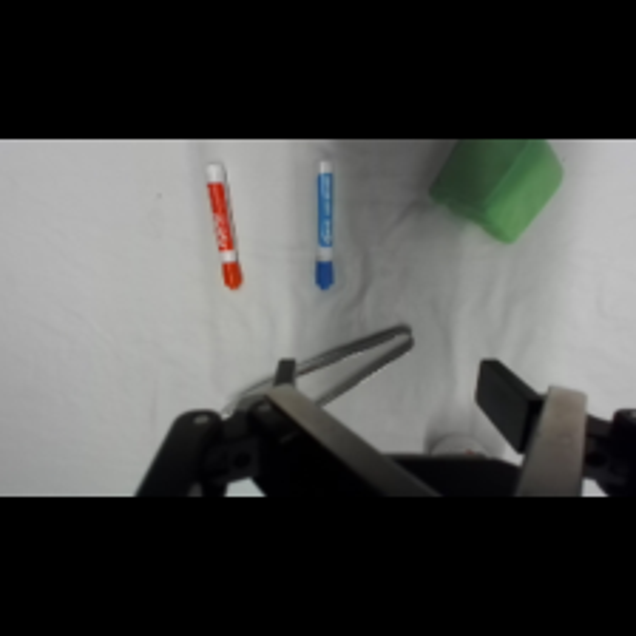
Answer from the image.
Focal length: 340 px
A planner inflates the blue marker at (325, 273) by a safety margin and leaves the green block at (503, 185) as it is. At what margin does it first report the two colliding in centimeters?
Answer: 9.6
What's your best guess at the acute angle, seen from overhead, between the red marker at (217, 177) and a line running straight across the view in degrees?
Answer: 84
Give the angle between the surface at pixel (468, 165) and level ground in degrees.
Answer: 48
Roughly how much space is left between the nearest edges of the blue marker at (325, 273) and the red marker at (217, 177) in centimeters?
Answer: 8.1
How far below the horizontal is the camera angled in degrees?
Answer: 73
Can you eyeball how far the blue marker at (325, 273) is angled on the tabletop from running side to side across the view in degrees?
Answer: 89
